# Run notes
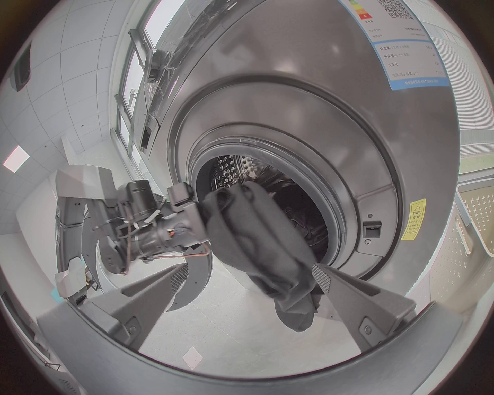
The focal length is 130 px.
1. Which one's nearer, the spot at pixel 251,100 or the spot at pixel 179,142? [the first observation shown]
The spot at pixel 251,100.
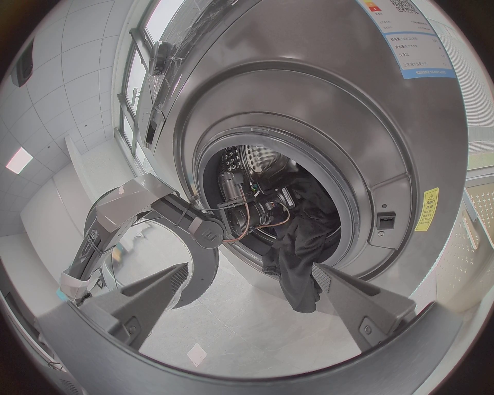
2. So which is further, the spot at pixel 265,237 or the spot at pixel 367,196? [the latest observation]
The spot at pixel 265,237.
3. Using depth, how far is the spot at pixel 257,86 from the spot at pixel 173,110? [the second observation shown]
158 mm.
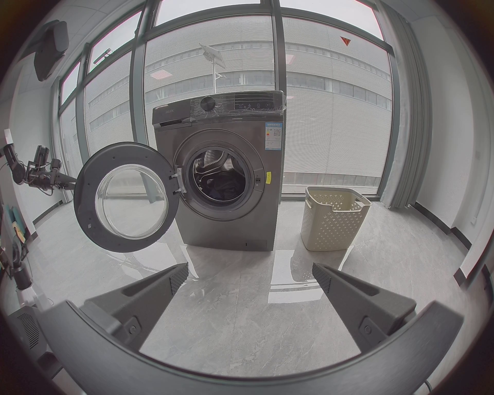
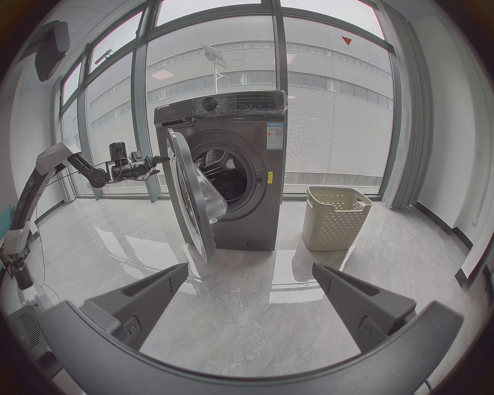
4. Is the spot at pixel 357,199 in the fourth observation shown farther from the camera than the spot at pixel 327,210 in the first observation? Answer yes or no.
Yes.
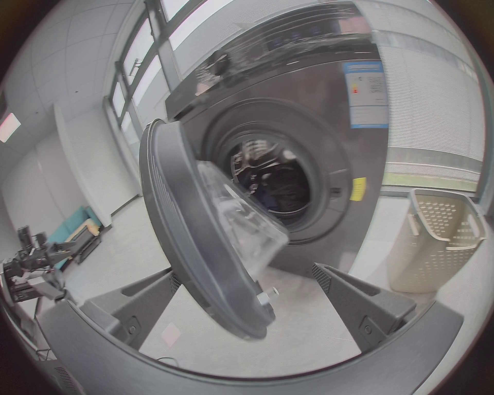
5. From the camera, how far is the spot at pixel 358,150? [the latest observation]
189 mm.
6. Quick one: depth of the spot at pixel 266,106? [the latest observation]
236 mm.
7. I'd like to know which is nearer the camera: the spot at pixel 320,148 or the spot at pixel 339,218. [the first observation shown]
The spot at pixel 320,148.
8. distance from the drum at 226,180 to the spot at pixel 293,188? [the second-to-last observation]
880 mm.
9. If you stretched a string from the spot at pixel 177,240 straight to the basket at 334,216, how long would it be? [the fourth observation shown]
1041 mm.
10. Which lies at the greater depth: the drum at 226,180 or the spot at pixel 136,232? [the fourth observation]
The spot at pixel 136,232.
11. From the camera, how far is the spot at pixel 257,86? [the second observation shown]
109 mm.
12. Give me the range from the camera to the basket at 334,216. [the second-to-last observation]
631 mm.
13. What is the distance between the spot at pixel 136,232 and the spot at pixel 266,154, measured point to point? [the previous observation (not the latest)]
1211 mm.
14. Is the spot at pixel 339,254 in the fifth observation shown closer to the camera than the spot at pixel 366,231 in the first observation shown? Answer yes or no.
No.
